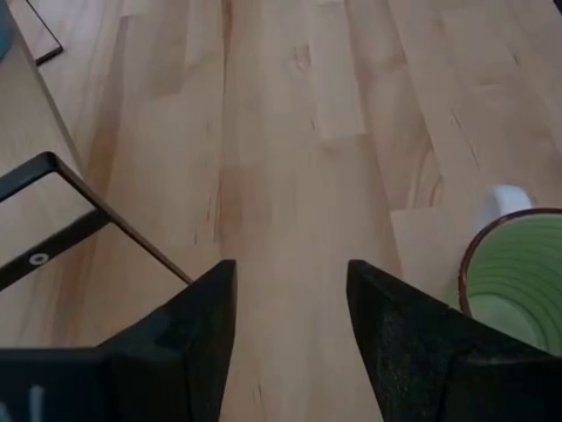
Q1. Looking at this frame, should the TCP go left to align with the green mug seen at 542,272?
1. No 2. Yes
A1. 1.

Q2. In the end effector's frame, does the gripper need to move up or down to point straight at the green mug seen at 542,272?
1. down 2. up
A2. 1.

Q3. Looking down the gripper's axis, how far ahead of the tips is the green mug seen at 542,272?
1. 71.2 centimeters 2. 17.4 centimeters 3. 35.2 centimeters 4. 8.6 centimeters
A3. 4.

